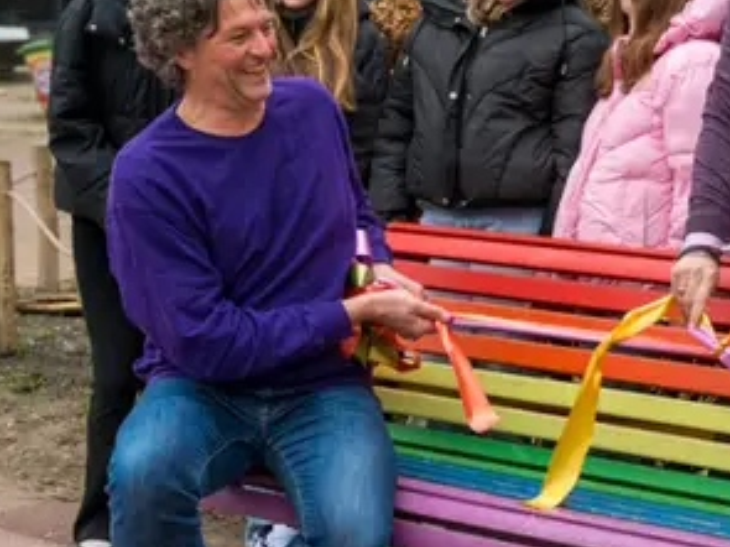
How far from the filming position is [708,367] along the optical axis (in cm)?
418

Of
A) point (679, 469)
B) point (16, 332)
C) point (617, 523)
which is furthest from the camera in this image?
point (16, 332)

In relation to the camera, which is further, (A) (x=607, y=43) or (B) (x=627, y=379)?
(A) (x=607, y=43)

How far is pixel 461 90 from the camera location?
5.33 metres

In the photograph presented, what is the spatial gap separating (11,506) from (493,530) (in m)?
2.76

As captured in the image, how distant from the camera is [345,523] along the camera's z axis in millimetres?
3937

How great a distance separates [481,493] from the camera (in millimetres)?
4090

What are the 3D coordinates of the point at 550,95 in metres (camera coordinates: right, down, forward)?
(0.53, -0.51, 5.29)

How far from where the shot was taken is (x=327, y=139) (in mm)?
4330

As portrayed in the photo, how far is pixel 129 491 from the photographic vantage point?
393cm

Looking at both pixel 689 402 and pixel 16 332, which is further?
pixel 16 332

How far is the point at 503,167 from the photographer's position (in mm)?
5311

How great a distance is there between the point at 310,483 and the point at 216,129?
0.83 m

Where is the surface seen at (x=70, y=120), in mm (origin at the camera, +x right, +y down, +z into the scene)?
(-853, -445, 5439)

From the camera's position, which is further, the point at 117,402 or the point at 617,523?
the point at 117,402

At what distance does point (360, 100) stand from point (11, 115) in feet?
79.7

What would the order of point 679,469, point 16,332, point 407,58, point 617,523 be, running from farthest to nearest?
point 16,332 > point 407,58 > point 679,469 > point 617,523

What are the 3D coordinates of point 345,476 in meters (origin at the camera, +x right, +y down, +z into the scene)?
(-0.04, 0.44, 3.98)

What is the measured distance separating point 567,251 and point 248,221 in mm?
951

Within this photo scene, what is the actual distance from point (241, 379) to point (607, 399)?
0.86 m

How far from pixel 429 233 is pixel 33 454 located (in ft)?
8.44

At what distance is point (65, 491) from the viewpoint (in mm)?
6450

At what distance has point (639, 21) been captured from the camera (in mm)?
5136
